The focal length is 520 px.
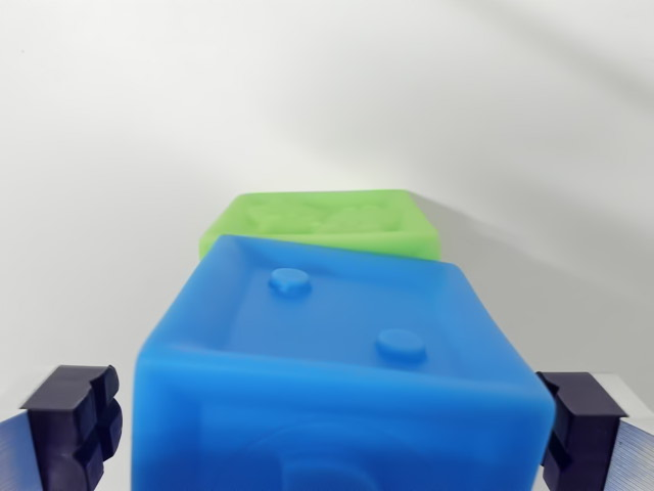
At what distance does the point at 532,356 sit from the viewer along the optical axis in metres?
0.173

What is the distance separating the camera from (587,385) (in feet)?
0.326

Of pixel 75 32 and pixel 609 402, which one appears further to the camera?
pixel 75 32

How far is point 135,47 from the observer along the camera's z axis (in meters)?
0.145

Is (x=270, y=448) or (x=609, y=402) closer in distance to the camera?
(x=270, y=448)

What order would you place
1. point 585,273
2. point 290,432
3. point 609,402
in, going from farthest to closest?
point 585,273 > point 609,402 > point 290,432

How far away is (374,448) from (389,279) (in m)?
0.037

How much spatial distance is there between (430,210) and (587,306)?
0.061m

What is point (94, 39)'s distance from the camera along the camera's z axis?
0.145 meters

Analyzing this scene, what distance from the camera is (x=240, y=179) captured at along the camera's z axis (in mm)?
155

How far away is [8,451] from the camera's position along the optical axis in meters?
0.082

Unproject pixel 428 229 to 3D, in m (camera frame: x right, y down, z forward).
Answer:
(0.021, -0.004, 0.117)

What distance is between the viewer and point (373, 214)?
0.135 metres

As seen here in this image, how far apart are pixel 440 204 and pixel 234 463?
4.24 inches

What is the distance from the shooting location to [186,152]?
15.3cm

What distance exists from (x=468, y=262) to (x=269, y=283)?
9.0 cm

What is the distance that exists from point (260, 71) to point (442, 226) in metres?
0.071

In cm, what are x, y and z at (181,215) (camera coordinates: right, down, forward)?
(-4.7, -1.0, 15.8)

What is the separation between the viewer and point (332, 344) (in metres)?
0.075

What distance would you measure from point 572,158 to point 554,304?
47 mm

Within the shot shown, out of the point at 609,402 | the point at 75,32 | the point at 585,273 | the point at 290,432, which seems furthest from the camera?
the point at 585,273

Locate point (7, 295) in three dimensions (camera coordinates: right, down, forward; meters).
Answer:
(-0.104, 0.015, 0.165)
